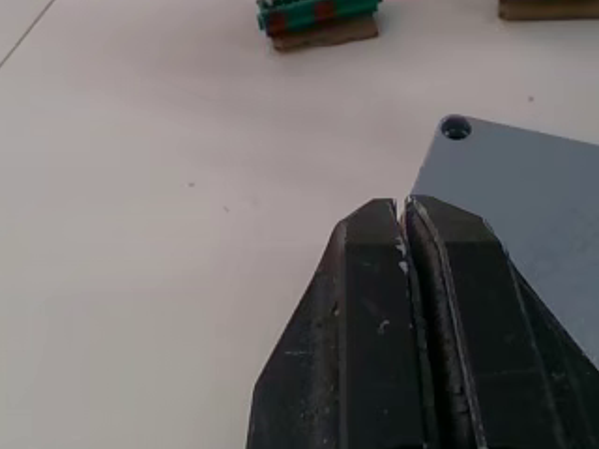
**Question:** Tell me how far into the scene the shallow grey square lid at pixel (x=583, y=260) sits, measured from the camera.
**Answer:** 14.9 cm.

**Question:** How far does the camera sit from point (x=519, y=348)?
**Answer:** 6.5 cm.

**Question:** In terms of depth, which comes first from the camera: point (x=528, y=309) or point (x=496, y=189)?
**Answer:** Point (x=528, y=309).

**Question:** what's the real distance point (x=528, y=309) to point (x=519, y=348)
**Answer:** 0.6 cm.

